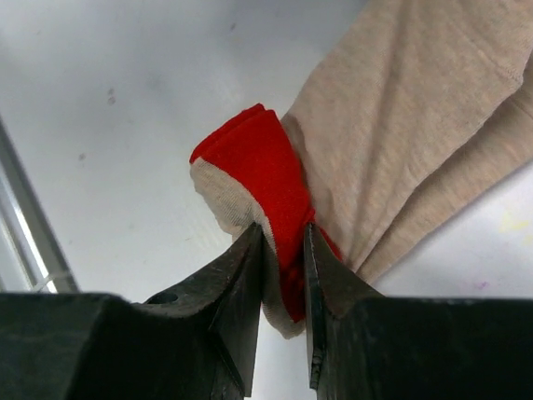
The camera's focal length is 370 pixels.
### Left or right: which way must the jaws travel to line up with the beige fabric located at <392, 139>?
Right.

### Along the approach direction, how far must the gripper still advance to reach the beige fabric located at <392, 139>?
2.5 centimeters.

